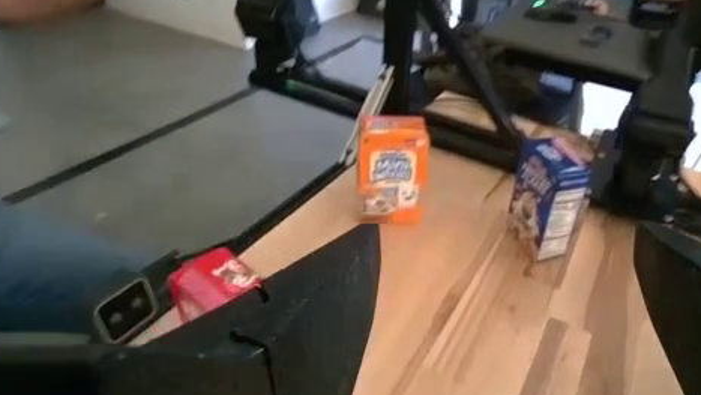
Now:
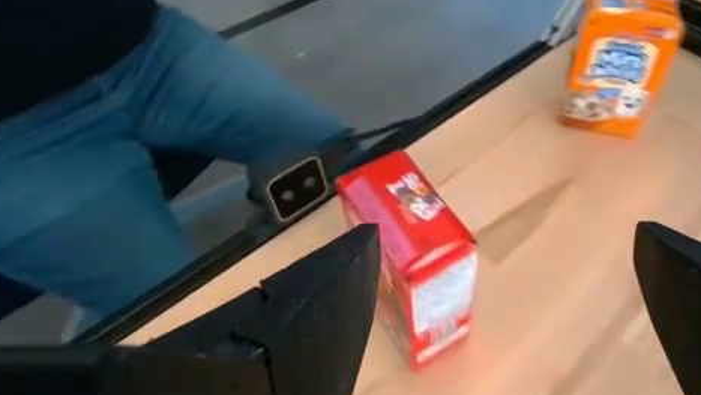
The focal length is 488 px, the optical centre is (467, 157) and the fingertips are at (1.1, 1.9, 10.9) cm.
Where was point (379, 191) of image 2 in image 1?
[206, 276]
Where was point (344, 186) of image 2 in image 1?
[176, 280]
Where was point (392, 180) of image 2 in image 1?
[216, 267]
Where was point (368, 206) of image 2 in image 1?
[199, 289]
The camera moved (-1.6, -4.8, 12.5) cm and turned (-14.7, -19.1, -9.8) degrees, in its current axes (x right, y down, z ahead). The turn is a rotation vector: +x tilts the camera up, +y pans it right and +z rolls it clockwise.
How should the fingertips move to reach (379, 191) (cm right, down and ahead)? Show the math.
Match in image 1: (206, 276)
Lens distortion: small
With the camera's turn undone = (206, 276) rotated by (14.7, 19.1, 9.8) degrees = (388, 115)
Disparity in y = 115 - 191 = -76 px
Pixels from centre = 115 - 157 = -42 px
Depth = (focal length · move down - pixels from centre · move ahead) / disparity = (488 · (-4.8) - (-42) · 12.5) / (-76) = (-2342.4 - (-525)) / (-76) = -1817.4 / (-76) = 23.9 cm
Right of the camera = (x - centre x) · depth / focal length = (379 - 467) · 23.9 / 488 = -4.3 cm
Down from the camera = (y - centre y) · depth / focal length = (191 - 157) · 23.9 / 488 = 1.7 cm
From the fingertips = (right, down, depth) - fingertips = (-4.3, 1.7, 23.9) - (1.1, 1.9, 10.9) = (-5.4, -0.2, 13.0) cm
Would closing now pinch that exact spot? no
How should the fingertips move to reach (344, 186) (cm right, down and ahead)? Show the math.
Match in image 1: (176, 280)
Lens distortion: small
With the camera's turn undone = (176, 280) rotated by (14.7, 19.1, 9.8) degrees = (365, 114)
Disparity in y = 114 - 186 = -72 px
Pixels from centre = 114 - 157 = -43 px
Depth = (focal length · move down - pixels from centre · move ahead) / disparity = (488 · (-4.8) - (-43) · 12.5) / (-72) = (-2342.4 - (-537.5)) / (-72) = -1804.9 / (-72) = 25.1 cm
Right of the camera = (x - centre x) · depth / focal length = (344 - 467) · 25.1 / 488 = -6.3 cm
Down from the camera = (y - centre y) · depth / focal length = (186 - 157) · 25.1 / 488 = 1.5 cm
From the fingertips = (right, down, depth) - fingertips = (-6.3, 1.5, 25.1) - (1.1, 1.9, 10.9) = (-7.4, -0.4, 14.2) cm
Would closing now pinch that exact spot? no
